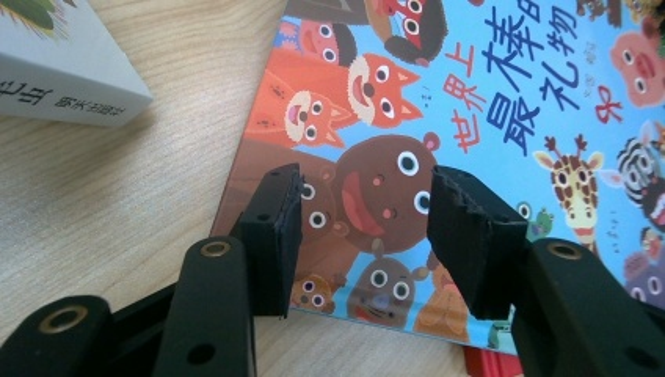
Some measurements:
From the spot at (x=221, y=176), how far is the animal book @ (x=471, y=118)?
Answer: 10.5 centimeters
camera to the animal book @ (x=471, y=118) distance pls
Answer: 14.5 centimeters
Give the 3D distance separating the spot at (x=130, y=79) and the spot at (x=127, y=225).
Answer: 4.6 centimeters
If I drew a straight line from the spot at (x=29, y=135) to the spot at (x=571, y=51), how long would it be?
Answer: 24.3 centimeters
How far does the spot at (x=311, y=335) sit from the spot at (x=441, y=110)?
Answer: 10.2 centimeters
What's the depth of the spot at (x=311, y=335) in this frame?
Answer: 12.6 centimeters
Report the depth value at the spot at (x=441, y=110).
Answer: 14.0 centimeters
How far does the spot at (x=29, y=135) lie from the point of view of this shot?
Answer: 10.5 centimeters
